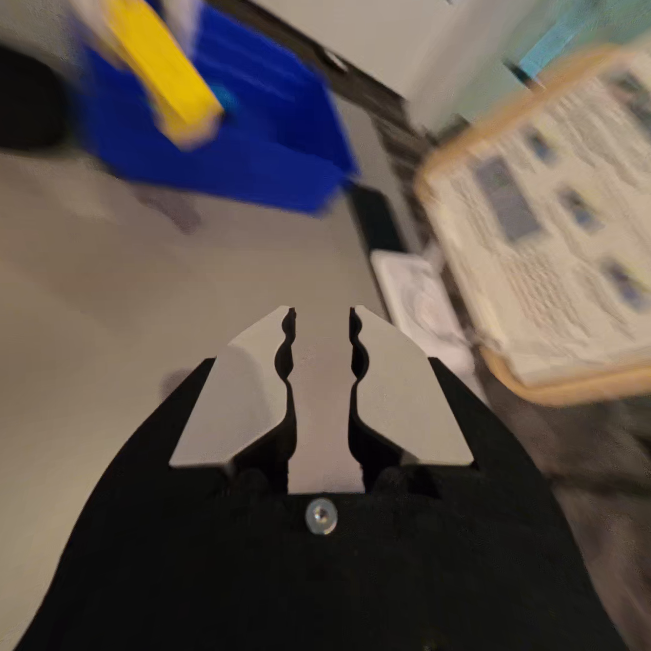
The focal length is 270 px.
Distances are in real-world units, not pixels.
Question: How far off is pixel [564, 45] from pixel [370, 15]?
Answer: 2.371 metres

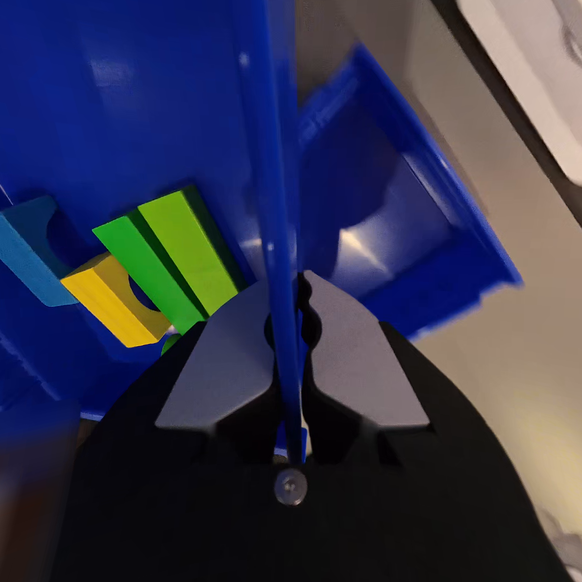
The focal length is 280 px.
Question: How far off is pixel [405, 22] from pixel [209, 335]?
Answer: 0.316 metres

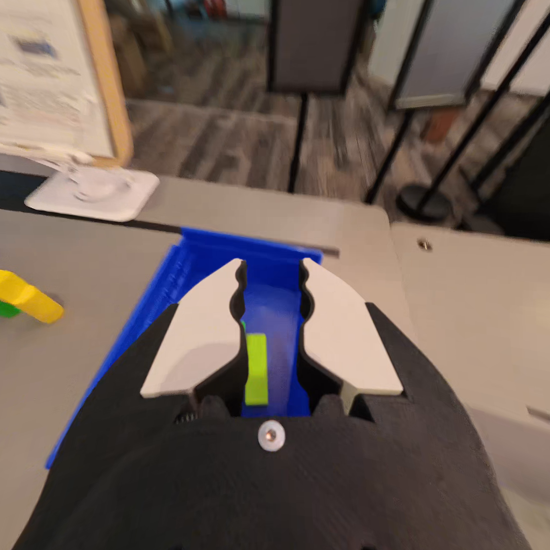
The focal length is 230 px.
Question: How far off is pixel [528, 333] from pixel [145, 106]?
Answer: 3.282 metres

